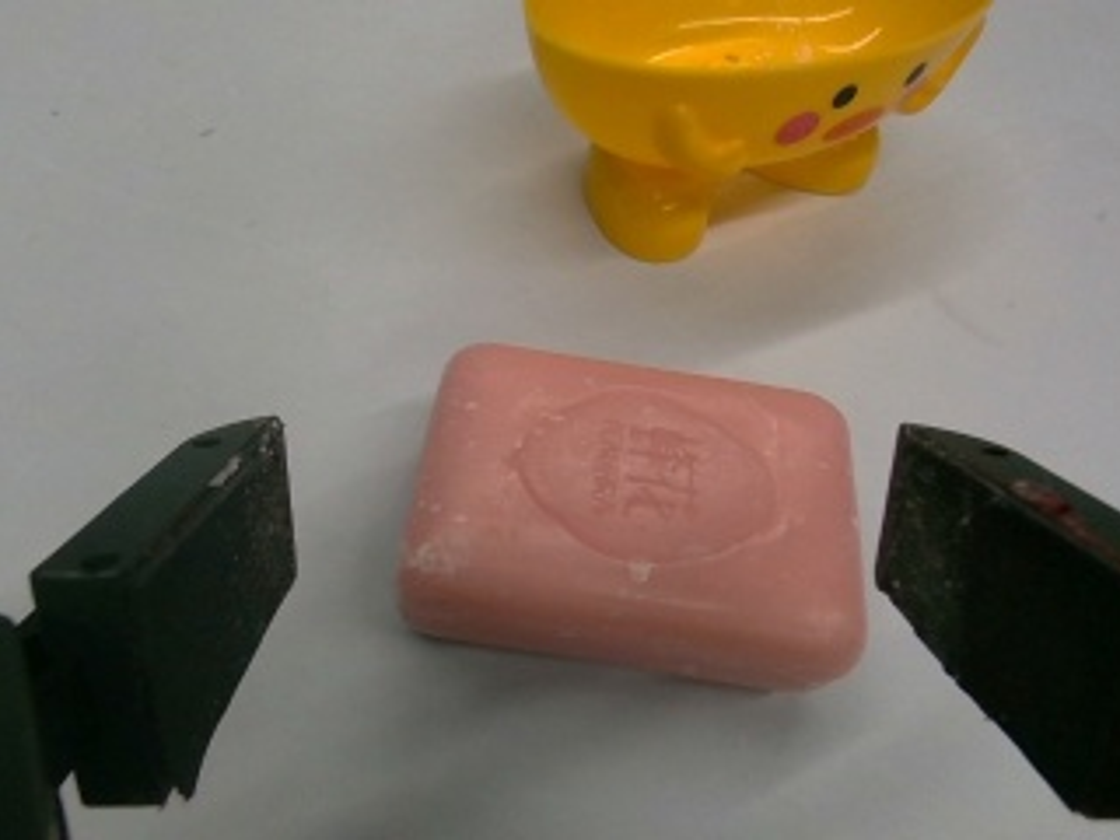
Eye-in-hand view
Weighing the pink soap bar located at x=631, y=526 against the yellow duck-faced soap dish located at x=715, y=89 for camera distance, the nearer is the pink soap bar.
